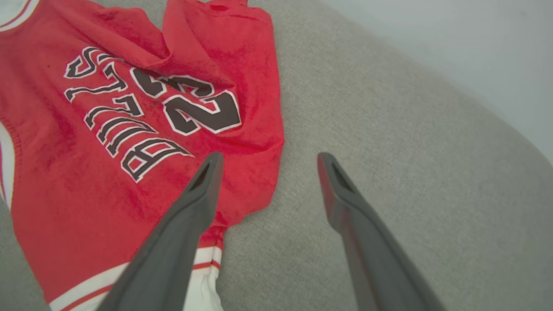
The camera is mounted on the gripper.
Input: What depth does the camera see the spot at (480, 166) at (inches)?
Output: The spot at (480, 166) sits about 11.8 in away.
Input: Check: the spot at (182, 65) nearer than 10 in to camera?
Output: yep
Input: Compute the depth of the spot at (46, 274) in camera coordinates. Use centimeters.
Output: Close to 16.9 cm.
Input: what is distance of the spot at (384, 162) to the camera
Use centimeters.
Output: The camera is 26.5 cm from the spot at (384, 162).
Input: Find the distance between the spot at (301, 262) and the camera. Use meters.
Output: It's 0.214 m away.
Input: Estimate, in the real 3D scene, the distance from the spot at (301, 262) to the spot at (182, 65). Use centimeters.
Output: Around 21.0 cm.
